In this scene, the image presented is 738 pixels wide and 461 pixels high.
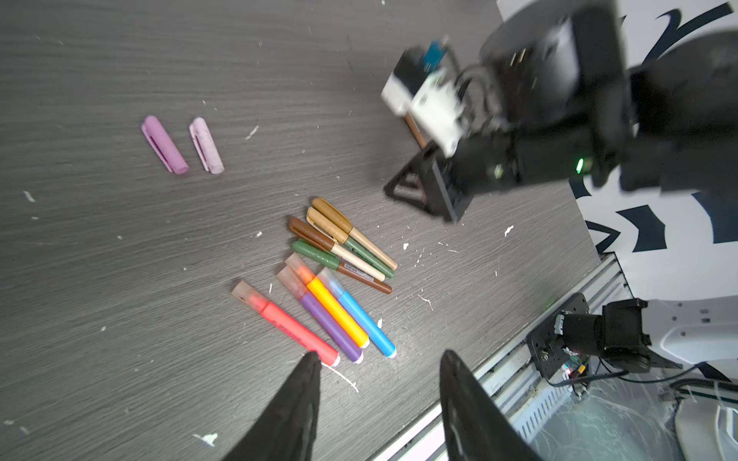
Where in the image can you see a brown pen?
(416,131)

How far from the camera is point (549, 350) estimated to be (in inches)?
17.32

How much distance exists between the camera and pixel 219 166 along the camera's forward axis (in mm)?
278

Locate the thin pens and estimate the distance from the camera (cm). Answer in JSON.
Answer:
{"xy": [344, 239], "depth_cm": 32.1}

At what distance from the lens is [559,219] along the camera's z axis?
0.570 metres

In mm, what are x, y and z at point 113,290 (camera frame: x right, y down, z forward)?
(-233, 58, 226)

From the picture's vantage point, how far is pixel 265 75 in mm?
338

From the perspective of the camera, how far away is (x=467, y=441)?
69mm

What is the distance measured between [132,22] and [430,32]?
0.469 metres

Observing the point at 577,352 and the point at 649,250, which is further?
the point at 649,250

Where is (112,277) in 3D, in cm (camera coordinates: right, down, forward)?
(-23.6, 4.8, 22.8)

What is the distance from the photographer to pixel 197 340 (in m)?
0.244

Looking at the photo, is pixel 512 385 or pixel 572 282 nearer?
pixel 512 385

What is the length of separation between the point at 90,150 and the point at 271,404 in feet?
1.038

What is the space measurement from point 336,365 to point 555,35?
317 millimetres

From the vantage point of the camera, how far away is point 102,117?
251 millimetres

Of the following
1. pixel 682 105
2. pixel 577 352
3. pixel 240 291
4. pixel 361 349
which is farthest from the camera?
pixel 577 352

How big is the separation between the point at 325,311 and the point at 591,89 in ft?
0.941

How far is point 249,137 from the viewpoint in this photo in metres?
0.310
